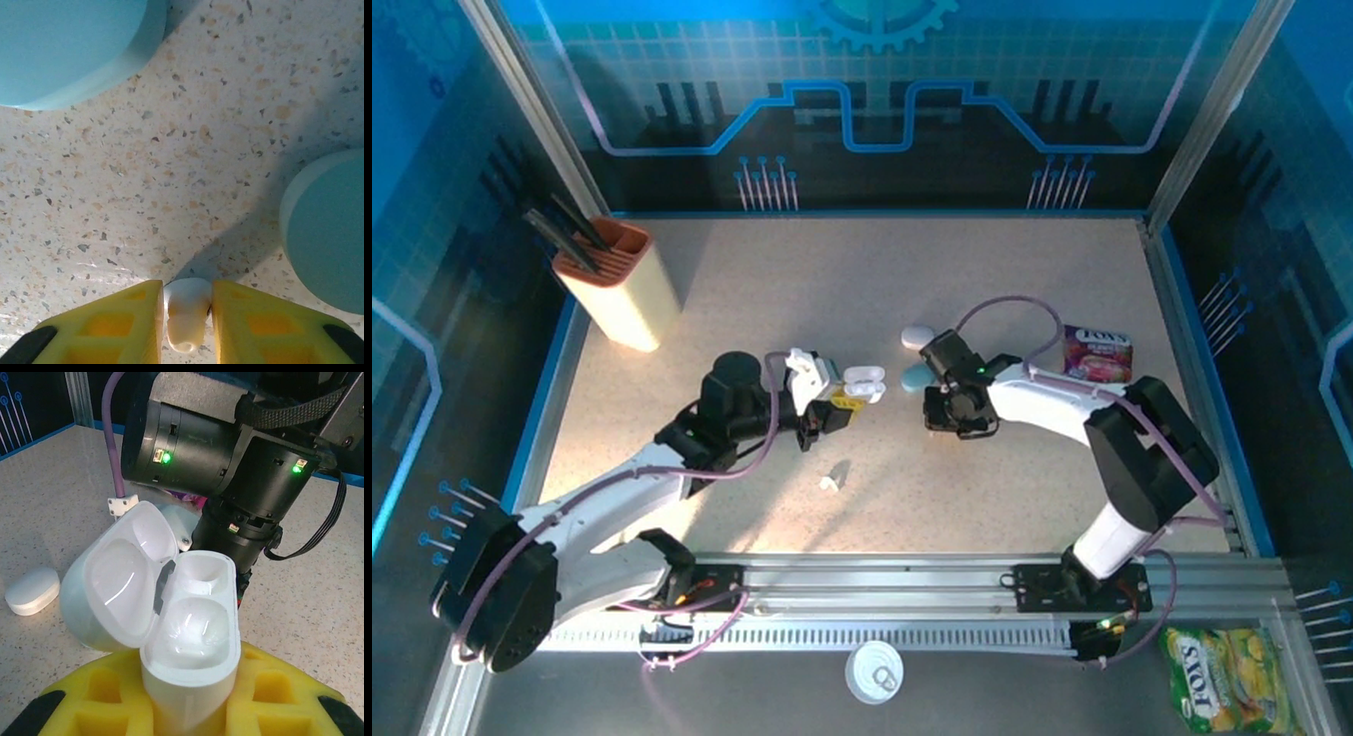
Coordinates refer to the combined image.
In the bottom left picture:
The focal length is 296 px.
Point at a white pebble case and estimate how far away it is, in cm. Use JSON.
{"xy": [33, 590], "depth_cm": 31.5}
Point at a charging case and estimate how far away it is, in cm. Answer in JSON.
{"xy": [190, 633], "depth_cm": 6.9}
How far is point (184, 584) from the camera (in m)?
0.087
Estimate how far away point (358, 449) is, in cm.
60.4
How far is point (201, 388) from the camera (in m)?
0.146
